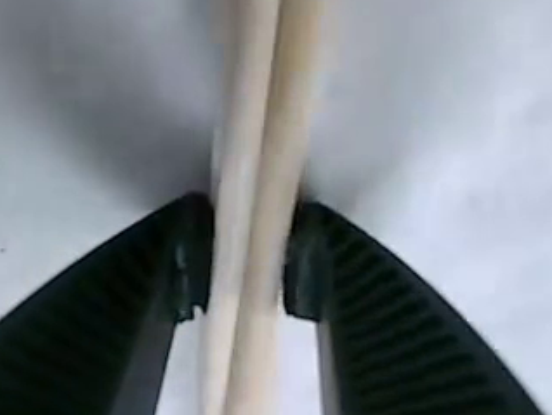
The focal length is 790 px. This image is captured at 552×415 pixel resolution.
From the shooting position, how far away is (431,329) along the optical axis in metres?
0.104

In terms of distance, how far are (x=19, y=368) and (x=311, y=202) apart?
54 millimetres

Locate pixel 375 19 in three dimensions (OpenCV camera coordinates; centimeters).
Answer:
(1.5, -2.7, 11.4)

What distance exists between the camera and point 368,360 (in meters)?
0.099

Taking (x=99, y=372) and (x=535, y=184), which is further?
(x=535, y=184)

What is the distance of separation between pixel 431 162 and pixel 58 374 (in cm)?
6.6

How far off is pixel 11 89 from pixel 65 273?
0.032m

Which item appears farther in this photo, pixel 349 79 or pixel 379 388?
pixel 349 79

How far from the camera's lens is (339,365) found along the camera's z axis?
98mm

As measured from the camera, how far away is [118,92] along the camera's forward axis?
12.1cm

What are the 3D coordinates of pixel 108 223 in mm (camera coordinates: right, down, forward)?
(-29, 3, 135)

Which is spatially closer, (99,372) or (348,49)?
(99,372)

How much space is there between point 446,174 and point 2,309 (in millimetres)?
82

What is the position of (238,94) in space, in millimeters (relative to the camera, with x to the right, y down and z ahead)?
(-6, -17, 116)

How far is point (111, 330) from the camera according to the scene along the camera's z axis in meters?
0.102

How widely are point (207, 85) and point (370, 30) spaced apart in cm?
2.6

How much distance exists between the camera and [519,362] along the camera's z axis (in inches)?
6.00

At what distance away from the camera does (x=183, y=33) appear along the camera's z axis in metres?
0.116

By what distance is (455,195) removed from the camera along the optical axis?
0.131 m

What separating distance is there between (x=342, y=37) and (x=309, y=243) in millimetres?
32

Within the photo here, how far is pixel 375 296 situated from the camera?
0.110 metres
